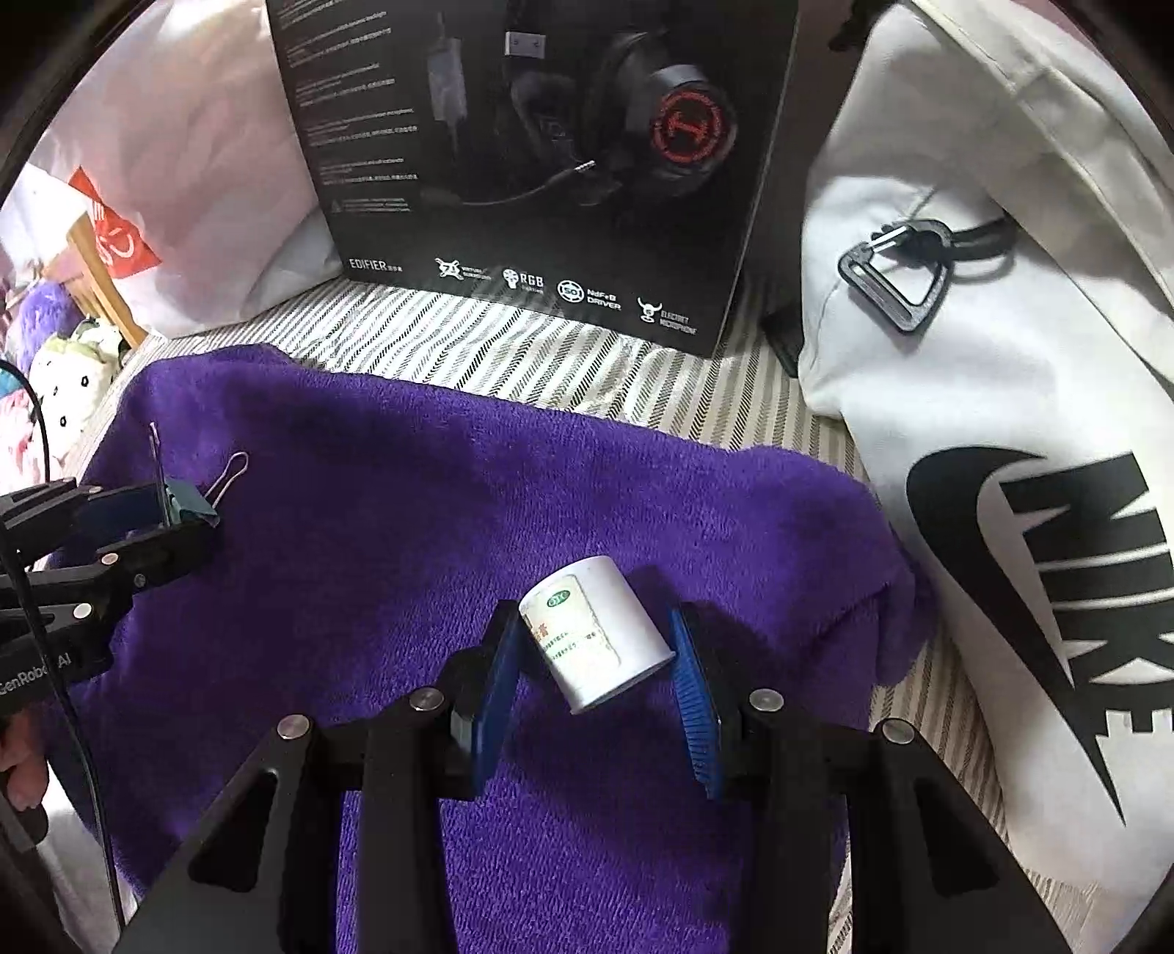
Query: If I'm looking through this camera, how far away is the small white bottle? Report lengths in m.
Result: About 0.098 m
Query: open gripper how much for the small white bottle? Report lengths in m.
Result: About 0.027 m
